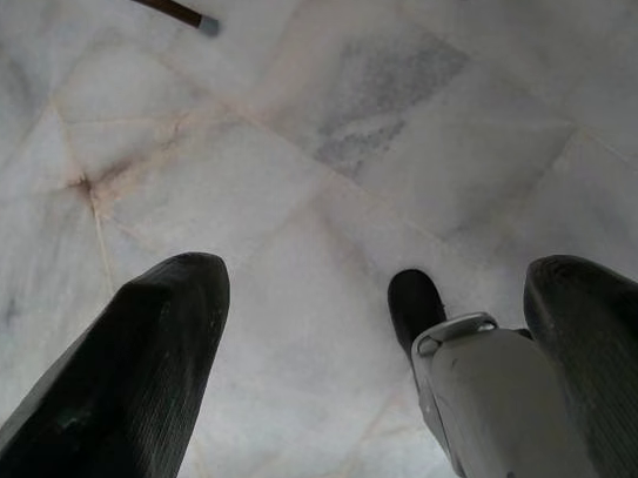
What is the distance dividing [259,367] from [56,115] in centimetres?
48.7

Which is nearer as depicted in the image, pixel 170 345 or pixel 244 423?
pixel 170 345

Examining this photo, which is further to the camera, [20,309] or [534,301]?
[20,309]

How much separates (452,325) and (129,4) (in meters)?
0.692

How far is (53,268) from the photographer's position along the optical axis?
72.9 cm

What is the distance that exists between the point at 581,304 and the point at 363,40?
68.4cm

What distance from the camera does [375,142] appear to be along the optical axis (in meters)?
0.680

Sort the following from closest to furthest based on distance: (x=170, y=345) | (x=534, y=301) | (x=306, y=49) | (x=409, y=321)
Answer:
(x=170, y=345), (x=534, y=301), (x=409, y=321), (x=306, y=49)

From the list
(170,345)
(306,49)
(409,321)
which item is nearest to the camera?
(170,345)

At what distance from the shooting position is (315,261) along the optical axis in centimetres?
67.9

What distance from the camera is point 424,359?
344mm

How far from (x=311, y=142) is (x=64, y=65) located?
15.85 inches

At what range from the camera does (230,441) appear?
674 mm

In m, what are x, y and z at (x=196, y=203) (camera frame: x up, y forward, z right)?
(0.051, 0.706, -0.177)

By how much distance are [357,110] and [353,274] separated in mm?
235

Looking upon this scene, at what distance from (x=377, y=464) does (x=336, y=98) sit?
0.518 metres

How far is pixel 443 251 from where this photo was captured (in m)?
0.660

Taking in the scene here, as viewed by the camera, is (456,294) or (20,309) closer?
(456,294)

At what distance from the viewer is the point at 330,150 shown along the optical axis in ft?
2.252

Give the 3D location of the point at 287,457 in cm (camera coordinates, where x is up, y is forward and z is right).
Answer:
(-30.4, 66.4, -4.3)

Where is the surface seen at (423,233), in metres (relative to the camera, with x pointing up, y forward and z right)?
(0.007, 0.664, 0.148)

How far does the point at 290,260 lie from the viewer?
2.241 ft

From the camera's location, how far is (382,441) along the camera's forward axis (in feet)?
2.135
